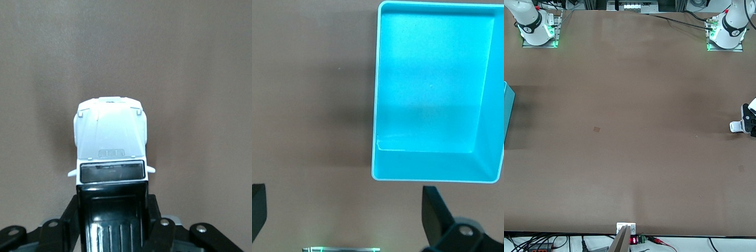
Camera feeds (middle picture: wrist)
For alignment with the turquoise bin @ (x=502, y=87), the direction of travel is right.
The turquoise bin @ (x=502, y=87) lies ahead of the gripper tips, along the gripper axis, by 12.7 inches.
